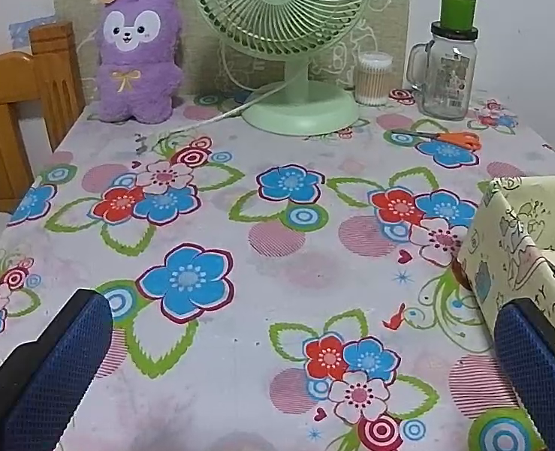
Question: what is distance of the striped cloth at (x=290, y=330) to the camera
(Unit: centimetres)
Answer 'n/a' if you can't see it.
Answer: n/a

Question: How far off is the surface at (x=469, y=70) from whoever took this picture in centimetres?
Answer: 61.8 cm

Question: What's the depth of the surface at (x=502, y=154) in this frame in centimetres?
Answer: 57.1 cm

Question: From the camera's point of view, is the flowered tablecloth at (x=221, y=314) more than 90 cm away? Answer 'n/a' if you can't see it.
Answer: nope

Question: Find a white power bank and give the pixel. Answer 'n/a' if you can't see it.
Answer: n/a

